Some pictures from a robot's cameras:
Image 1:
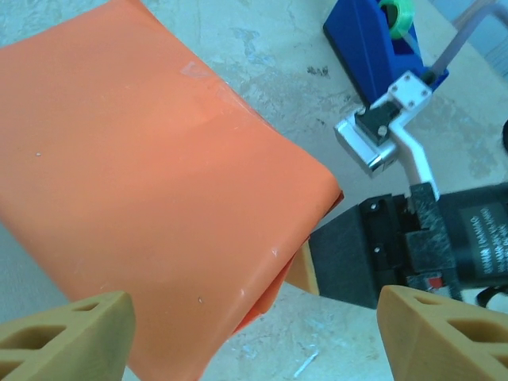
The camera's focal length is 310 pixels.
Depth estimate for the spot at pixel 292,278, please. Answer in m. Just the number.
0.203

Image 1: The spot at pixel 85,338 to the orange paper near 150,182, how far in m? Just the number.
0.101

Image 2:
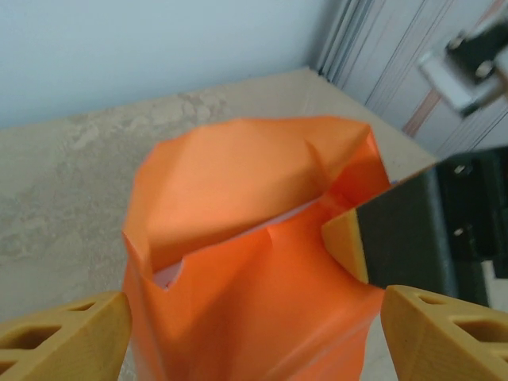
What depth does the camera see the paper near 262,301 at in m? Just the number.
0.135

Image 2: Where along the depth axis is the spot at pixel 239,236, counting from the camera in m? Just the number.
0.150

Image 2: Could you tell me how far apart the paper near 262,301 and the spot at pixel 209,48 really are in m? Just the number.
0.538

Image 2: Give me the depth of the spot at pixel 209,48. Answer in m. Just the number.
0.568

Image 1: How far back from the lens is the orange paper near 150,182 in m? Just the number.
0.163

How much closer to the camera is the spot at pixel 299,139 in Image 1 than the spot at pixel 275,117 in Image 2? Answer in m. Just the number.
0.237

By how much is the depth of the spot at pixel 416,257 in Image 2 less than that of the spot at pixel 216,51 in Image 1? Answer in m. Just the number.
0.196

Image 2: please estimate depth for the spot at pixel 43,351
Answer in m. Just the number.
0.061

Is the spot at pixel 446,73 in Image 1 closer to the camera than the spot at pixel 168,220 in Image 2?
No.

